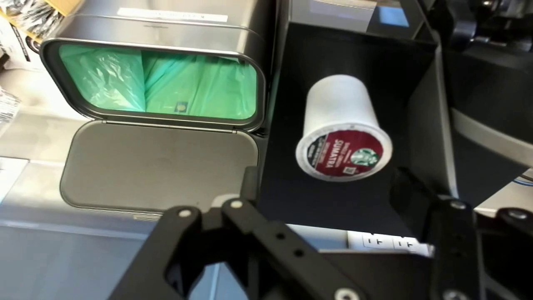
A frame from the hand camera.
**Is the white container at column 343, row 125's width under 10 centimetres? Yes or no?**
Yes

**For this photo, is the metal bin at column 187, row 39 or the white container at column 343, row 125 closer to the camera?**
white container

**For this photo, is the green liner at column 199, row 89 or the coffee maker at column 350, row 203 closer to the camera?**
coffee maker

